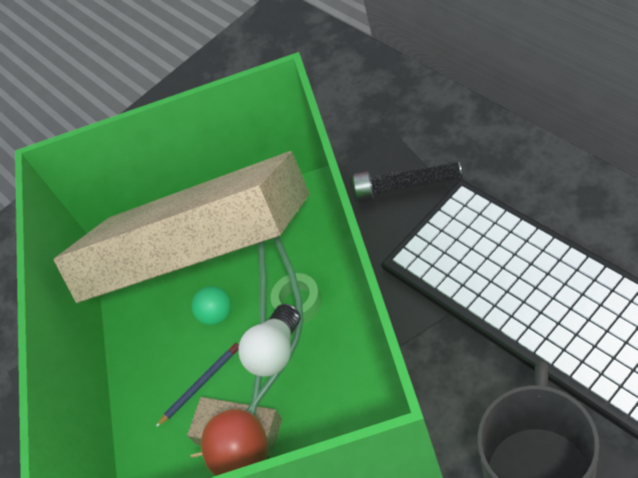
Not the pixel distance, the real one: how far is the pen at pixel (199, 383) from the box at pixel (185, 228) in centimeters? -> 18cm.
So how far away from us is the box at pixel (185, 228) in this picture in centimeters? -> 72cm.
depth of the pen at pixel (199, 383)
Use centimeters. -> 81cm.
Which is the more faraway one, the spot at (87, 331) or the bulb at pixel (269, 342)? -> The spot at (87, 331).
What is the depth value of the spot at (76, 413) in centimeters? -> 74cm.
